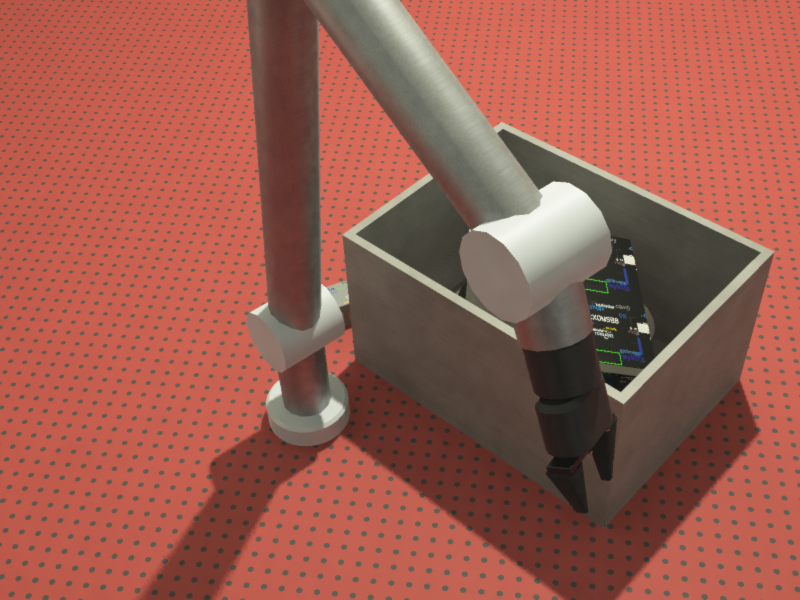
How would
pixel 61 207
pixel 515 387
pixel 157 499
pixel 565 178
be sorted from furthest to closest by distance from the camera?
pixel 61 207
pixel 565 178
pixel 157 499
pixel 515 387

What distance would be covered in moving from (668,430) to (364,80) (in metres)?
0.627

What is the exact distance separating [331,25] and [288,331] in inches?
18.34

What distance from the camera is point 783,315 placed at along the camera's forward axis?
146.4cm

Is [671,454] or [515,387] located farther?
[671,454]

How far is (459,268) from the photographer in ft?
4.957

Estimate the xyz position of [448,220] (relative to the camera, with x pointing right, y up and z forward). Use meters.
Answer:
(0.064, 0.105, 1.429)

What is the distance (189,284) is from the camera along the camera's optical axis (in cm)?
155.5

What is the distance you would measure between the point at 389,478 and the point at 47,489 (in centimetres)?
41.4

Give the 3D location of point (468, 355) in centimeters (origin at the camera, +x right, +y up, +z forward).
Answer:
(7.8, -6.4, 123.4)

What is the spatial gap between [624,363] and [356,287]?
33.7 centimetres

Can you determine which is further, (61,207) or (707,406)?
(61,207)

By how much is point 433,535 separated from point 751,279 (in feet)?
1.519

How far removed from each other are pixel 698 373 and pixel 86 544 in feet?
2.398

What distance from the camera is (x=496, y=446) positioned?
130.1cm

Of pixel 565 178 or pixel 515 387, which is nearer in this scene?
pixel 515 387

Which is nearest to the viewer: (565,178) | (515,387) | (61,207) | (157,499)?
(515,387)

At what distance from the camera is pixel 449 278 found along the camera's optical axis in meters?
1.503

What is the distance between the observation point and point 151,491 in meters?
1.296

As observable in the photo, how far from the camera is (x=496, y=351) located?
1.189 metres

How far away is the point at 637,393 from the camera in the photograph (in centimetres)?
109.8

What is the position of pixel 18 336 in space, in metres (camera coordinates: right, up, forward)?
(-0.529, -0.051, 1.493)

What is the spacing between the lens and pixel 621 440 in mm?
1131
